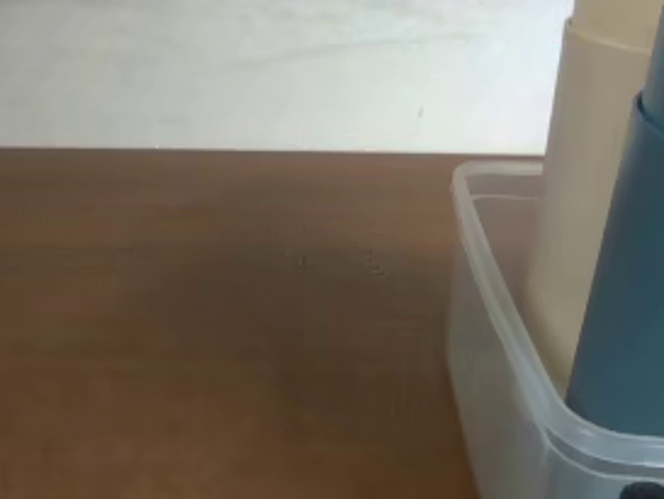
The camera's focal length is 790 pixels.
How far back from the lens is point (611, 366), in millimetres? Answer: 255
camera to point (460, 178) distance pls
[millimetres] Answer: 354
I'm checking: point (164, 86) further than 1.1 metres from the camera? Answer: Nope
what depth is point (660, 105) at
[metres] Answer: 0.221
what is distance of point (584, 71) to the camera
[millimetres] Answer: 291
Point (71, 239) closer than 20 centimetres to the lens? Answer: Nope
